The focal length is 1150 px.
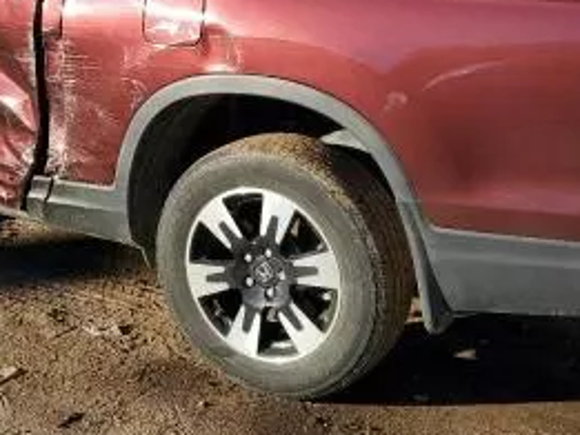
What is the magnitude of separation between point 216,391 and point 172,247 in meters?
0.48

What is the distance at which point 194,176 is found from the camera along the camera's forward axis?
3.67 metres

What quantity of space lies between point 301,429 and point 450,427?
45 cm

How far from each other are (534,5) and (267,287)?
1200 millimetres

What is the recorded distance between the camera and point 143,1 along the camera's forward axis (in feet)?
11.7

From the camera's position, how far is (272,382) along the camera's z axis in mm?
3684

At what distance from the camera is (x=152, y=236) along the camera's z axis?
13.1ft

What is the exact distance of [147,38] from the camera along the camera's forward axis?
359 centimetres

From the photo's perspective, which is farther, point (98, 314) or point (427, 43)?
point (98, 314)

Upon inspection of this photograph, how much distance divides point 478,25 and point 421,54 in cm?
18

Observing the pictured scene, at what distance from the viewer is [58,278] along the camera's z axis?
466cm

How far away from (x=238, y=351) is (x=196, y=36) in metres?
1.01

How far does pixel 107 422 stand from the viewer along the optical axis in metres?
3.53

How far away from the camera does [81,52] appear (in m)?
3.73

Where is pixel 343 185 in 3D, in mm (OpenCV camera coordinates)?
(154, -97, 3436)

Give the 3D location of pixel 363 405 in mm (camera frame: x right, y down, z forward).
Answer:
(223, 584, 3743)

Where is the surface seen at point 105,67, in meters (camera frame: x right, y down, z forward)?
(-0.60, -0.48, 3.68)

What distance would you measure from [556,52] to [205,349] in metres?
1.48

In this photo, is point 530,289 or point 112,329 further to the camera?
point 112,329

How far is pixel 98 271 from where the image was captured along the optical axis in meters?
4.76
